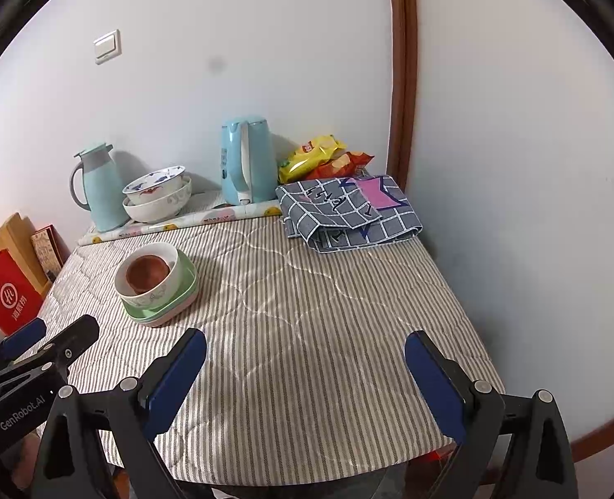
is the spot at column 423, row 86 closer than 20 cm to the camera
no
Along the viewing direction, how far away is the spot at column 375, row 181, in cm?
about 54.8 cm
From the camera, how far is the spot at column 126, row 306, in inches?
about 12.6 in
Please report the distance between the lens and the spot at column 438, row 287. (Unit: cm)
about 39.6 cm
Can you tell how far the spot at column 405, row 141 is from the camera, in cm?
about 65.9 cm
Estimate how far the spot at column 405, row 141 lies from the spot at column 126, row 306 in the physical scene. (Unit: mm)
about 777 mm
